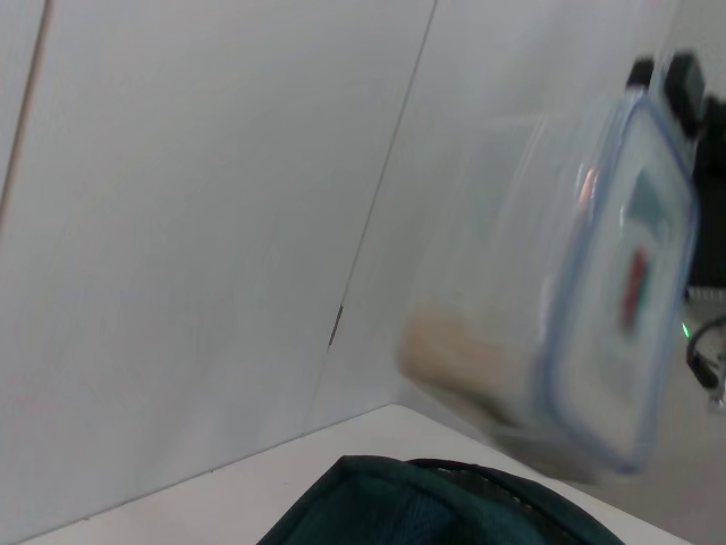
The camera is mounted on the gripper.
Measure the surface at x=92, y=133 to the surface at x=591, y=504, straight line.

Looks like 76.3 cm.

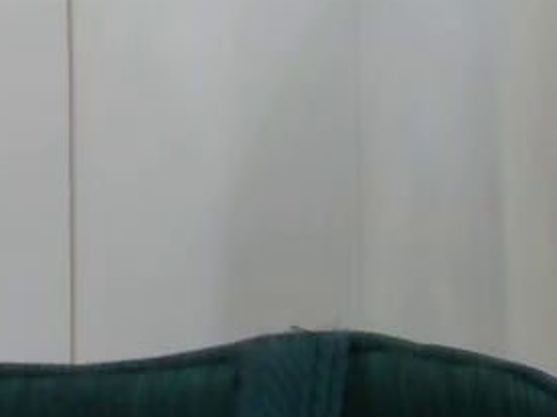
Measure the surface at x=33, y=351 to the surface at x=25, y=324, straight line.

Looks like 1.5 cm.

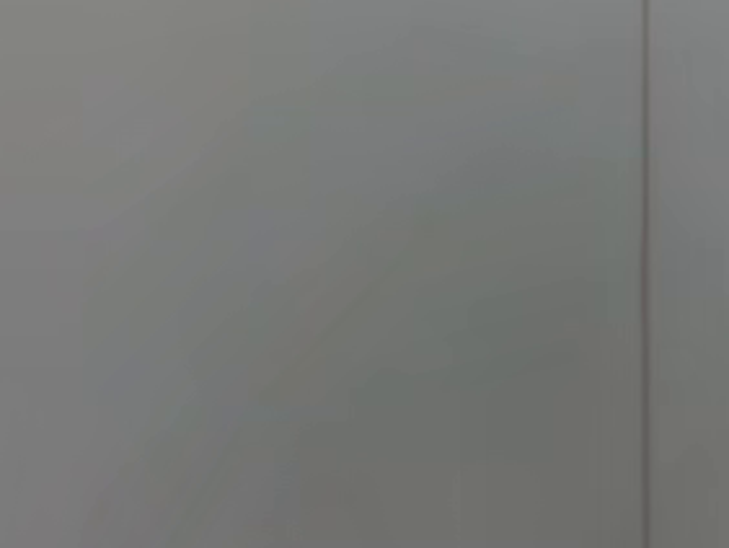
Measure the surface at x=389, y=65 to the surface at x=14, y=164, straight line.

Looks like 17.9 cm.

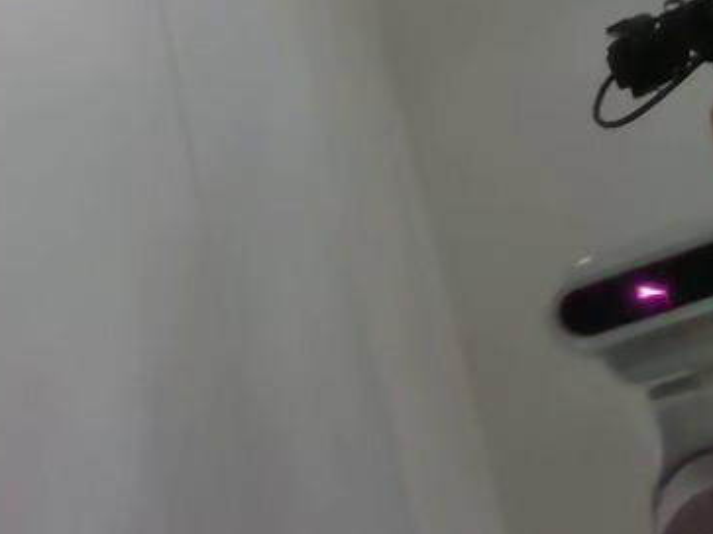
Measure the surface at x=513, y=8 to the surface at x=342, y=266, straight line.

Looks like 58.6 cm.

